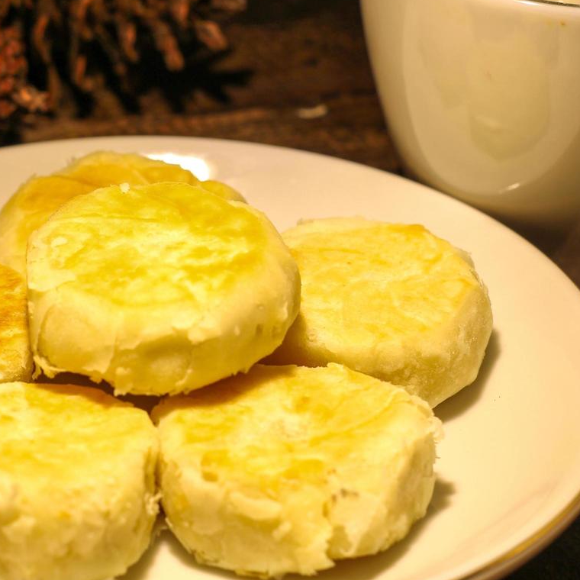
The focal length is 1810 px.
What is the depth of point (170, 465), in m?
0.34
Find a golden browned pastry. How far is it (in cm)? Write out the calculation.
Position in the image: (294, 466)
Edge pixels: (159, 480), (433, 453)
Size in pixels = sqrt((433 - 159)**2 + (480 - 453)**2) = 275 px
Real size ~ 5.1 cm
Distance = focal length * real size / size in pixels = 1810 * 5.1 / 275 = 33.6 cm
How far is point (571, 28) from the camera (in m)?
0.40
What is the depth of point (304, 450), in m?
0.34
